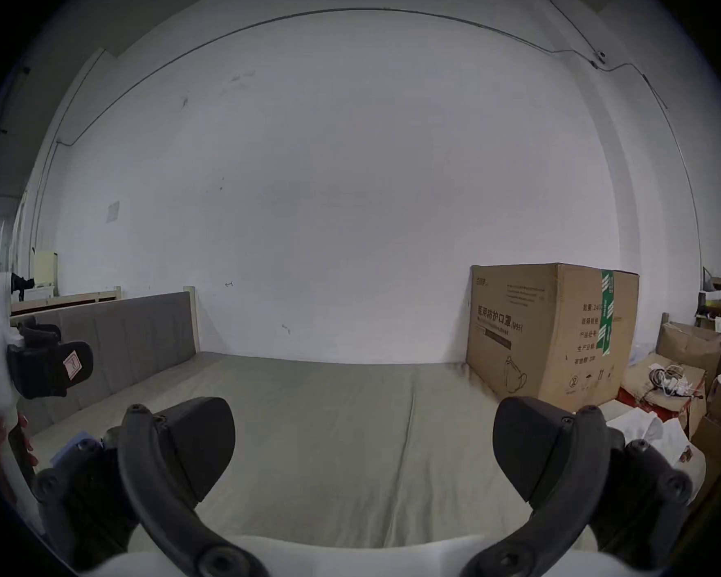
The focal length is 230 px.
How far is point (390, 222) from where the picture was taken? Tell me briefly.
The estimated depth of point (390, 222) from the camera is 106.9 centimeters.

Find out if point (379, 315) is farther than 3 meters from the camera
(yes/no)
no

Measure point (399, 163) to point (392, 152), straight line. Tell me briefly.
Straight-line distance, point (399, 163) to point (392, 152): 7.1 centimeters.

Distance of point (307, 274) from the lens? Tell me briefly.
The distance between the lens and point (307, 274) is 109.8 centimeters.

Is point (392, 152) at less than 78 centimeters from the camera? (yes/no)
no

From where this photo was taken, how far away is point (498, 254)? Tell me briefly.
From the viewpoint of this photo, point (498, 254) is 105.6 centimeters away.

